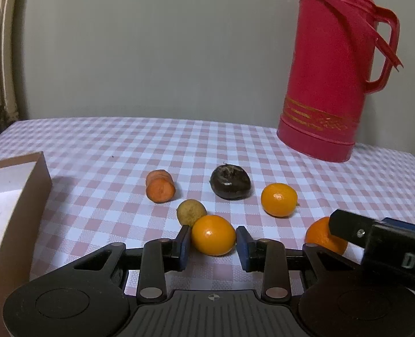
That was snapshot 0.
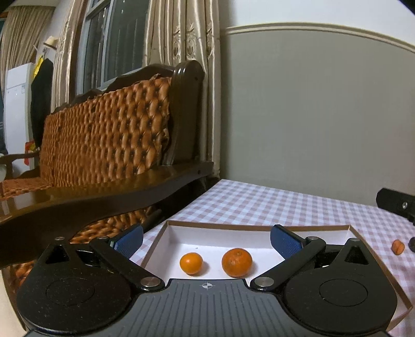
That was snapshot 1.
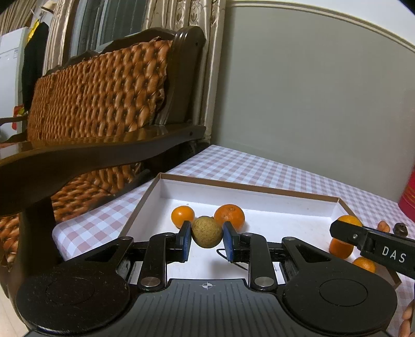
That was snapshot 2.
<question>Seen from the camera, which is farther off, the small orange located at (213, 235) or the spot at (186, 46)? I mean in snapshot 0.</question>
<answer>Probably the spot at (186, 46).</answer>
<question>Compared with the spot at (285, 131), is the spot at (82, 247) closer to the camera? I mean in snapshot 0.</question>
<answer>yep</answer>
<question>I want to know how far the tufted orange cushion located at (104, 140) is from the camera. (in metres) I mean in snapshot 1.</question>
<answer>Around 0.677 metres.</answer>
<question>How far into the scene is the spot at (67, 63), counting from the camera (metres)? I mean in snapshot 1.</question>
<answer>About 1.156 metres.</answer>
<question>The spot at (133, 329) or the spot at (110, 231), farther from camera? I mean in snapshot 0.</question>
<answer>I think the spot at (110, 231).</answer>
